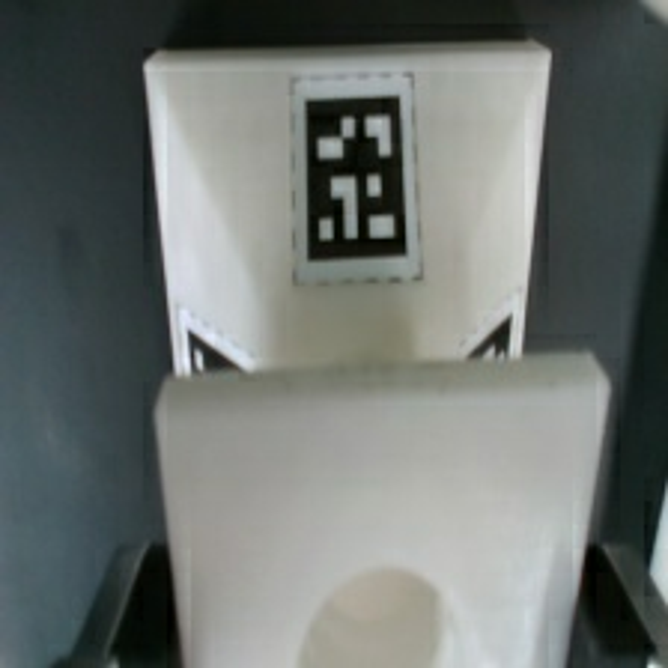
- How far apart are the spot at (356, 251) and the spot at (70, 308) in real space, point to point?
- 7.4 cm
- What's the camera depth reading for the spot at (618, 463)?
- 14.3 cm
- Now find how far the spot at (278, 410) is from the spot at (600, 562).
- 6.9 cm
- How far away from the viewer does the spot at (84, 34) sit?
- 10.5 cm
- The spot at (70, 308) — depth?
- 12.0 cm
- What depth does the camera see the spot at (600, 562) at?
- 9.7 cm
